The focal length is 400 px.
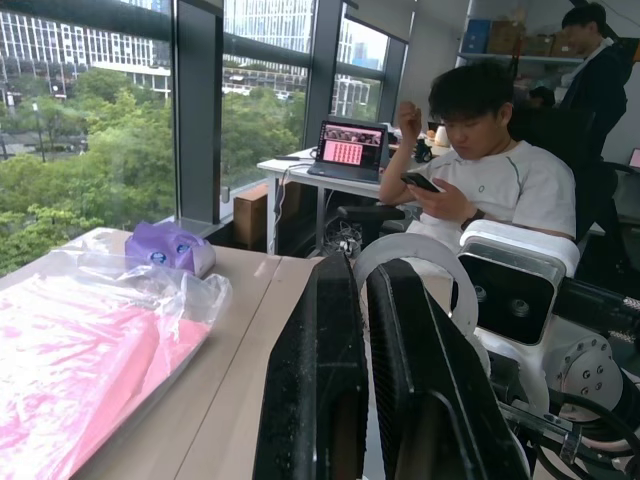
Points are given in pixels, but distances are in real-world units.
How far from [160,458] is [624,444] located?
13.86 inches

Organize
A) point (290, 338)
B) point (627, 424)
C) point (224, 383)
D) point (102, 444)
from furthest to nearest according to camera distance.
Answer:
1. point (224, 383)
2. point (102, 444)
3. point (627, 424)
4. point (290, 338)

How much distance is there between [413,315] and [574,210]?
1078 mm

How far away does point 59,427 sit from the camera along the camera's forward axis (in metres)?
0.333

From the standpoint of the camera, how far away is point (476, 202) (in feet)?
3.523

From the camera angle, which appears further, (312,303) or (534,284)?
(534,284)

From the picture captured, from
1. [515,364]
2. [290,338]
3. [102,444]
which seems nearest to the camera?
[290,338]

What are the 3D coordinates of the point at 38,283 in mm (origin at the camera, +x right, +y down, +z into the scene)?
(-363, 53, 528)

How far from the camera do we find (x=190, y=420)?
0.396 metres

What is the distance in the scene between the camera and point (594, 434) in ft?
0.825

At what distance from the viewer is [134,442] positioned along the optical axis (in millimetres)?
364

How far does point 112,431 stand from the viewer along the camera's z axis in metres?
0.353

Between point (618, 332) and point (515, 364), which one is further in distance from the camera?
point (515, 364)

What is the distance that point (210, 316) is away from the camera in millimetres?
519

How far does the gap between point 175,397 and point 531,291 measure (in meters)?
0.381

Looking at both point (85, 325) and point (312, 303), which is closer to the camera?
point (312, 303)

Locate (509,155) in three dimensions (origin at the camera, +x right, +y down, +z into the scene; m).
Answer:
(0.529, -0.237, 1.055)

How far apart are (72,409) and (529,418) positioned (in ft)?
1.188

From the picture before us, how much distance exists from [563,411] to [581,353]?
38 millimetres

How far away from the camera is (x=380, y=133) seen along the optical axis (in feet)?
5.531

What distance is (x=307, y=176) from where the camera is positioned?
1548mm

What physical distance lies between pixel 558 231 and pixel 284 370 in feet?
3.475

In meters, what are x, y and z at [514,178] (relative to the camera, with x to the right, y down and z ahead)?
(0.531, -0.172, 1.034)
